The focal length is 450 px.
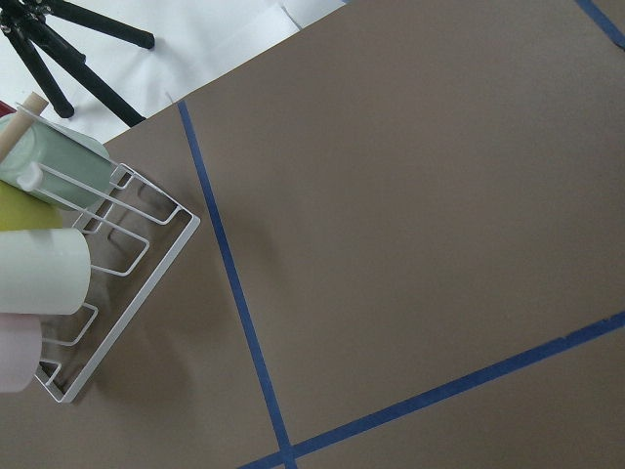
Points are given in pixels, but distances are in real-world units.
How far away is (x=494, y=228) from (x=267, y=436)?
0.26m

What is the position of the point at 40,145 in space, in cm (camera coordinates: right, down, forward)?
(-21.4, -7.2, 35.5)

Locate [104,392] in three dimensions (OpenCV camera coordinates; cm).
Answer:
(-20.4, 15.2, 44.4)

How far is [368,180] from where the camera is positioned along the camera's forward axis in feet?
1.39

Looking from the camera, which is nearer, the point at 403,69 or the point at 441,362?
the point at 441,362

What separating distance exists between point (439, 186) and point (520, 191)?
65 mm

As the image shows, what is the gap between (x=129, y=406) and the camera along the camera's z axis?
1.416 feet

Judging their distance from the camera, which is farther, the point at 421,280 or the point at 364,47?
the point at 364,47

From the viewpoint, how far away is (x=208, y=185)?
18.86 inches

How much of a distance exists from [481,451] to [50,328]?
43.4cm

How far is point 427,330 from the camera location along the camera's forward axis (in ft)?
1.20

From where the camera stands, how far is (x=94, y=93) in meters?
0.61

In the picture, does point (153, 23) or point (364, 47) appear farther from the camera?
point (153, 23)

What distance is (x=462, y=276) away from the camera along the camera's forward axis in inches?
14.60

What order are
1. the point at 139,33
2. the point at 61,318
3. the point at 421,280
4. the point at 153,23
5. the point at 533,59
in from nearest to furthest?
1. the point at 421,280
2. the point at 533,59
3. the point at 61,318
4. the point at 139,33
5. the point at 153,23

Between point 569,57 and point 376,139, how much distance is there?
0.18 meters

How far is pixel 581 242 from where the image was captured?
350 millimetres

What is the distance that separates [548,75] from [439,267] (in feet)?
0.64

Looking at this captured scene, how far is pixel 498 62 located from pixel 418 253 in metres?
0.20

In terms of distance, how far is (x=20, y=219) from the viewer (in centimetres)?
36.8

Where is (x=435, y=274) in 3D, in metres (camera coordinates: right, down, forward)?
(0.102, 0.031, 0.378)

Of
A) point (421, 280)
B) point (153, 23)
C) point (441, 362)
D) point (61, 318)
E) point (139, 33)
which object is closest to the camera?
point (441, 362)

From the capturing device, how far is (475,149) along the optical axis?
0.40m
